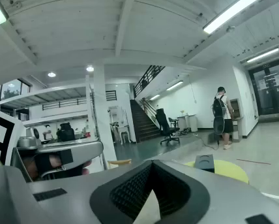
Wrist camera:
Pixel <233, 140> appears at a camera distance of 2.0 m.
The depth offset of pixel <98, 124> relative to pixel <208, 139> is -0.7 m.
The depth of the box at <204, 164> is 0.6 m.
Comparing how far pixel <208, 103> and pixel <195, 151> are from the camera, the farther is pixel <208, 103>.
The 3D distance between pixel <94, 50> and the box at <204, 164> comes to 2.6 m.
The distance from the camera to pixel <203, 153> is 2.1 m.
